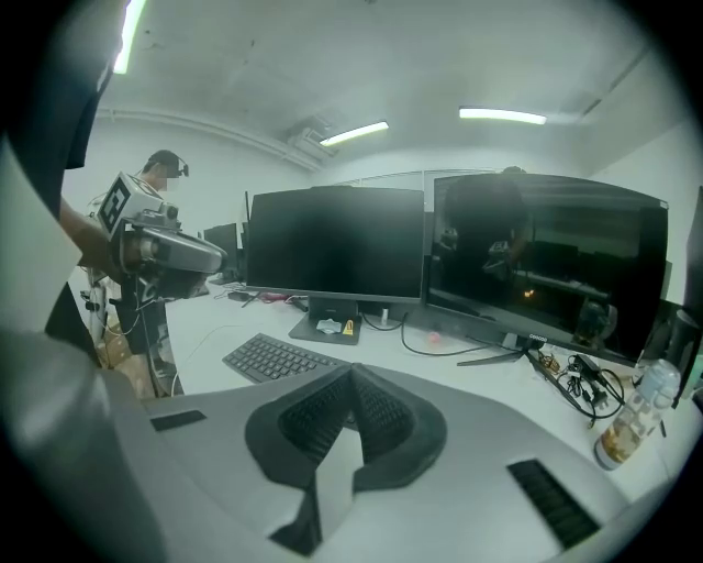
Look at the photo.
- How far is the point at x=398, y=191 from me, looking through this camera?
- about 0.431 m
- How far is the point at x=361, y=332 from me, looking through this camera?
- about 0.522 m
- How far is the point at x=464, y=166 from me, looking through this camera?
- about 2.109 m
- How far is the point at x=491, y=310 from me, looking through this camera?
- about 0.332 m
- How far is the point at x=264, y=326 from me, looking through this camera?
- about 0.520 m
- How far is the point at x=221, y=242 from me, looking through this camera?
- about 1.040 m
